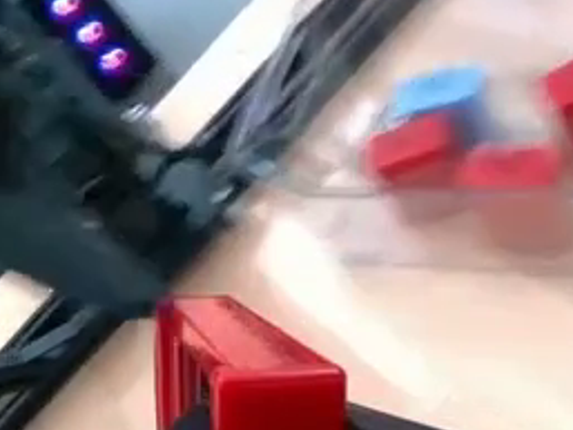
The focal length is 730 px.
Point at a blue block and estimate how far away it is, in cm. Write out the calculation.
Pixel: (444, 92)
Opposite edges: (391, 105), (487, 105)
Apparent span = 487 - 391 = 96 px
Actual span ≈ 5.4 cm
Depth = focal length × actual span / apparent span = 730 × 5.4 / 96 = 41.1 cm
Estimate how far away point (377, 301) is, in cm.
44.1
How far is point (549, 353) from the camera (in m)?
0.364
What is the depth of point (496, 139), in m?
0.430
